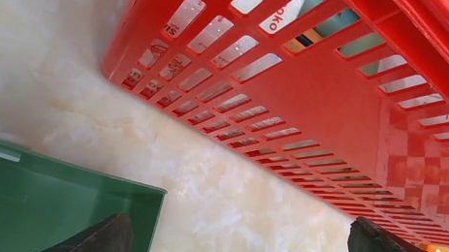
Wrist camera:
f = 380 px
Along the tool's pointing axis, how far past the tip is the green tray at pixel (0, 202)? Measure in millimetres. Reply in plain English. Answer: The approach depth from the fingertips to the green tray at pixel (0, 202) is about 64 mm.
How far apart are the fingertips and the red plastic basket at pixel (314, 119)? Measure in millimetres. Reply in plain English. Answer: Distance from the claw tips to the red plastic basket at pixel (314, 119) is estimated at 108 mm.
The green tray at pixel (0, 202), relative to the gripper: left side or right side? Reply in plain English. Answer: The green tray at pixel (0, 202) lies to the gripper's left.
